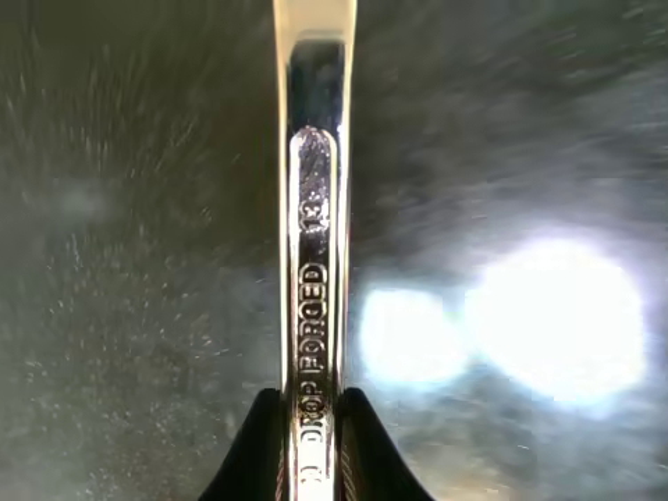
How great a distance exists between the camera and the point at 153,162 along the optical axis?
0.188 m

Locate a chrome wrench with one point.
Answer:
[316,209]

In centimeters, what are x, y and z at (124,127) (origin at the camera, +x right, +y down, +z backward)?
(-9.0, -5.3, -18.7)

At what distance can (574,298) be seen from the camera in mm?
180

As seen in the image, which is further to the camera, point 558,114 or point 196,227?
point 196,227

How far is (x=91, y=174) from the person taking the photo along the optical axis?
193 mm

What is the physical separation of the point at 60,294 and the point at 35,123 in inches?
3.12

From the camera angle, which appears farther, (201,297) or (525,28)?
(201,297)

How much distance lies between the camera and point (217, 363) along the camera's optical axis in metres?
0.202

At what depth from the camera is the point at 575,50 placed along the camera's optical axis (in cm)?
16.4

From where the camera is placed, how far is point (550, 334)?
7.23 inches

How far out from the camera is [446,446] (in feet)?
0.648

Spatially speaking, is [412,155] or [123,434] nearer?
[412,155]

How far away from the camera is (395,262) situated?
18.5 centimetres

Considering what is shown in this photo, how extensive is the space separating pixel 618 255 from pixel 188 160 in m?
0.172

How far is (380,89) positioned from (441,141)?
30 mm

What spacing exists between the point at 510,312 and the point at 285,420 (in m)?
0.127

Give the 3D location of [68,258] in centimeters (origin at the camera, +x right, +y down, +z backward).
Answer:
(-12.4, 0.4, -20.1)
